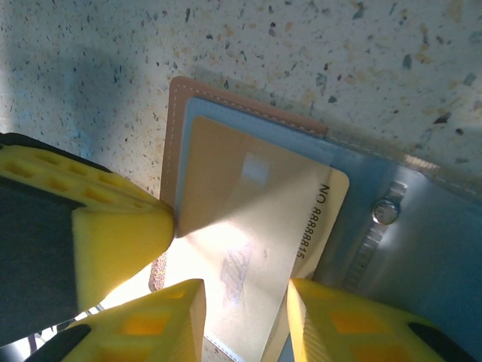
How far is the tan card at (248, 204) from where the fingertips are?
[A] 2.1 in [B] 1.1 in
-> B
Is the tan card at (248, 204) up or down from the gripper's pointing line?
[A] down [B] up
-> B
